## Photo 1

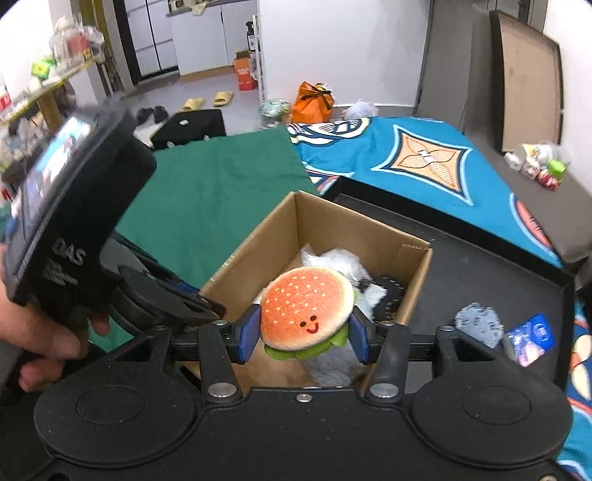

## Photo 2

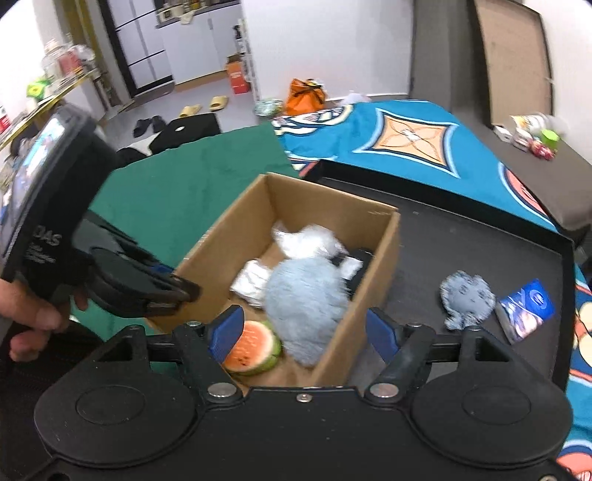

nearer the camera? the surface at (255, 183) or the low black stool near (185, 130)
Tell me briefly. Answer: The surface at (255, 183), by the look of it.
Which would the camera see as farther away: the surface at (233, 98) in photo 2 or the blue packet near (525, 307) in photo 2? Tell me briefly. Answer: Farther: the surface at (233, 98) in photo 2
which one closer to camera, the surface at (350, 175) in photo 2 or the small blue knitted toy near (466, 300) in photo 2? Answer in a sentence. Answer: The small blue knitted toy near (466, 300) in photo 2 sits closer.
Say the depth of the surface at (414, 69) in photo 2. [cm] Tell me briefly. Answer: Looks like 126.2 cm.
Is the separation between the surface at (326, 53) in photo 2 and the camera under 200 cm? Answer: yes
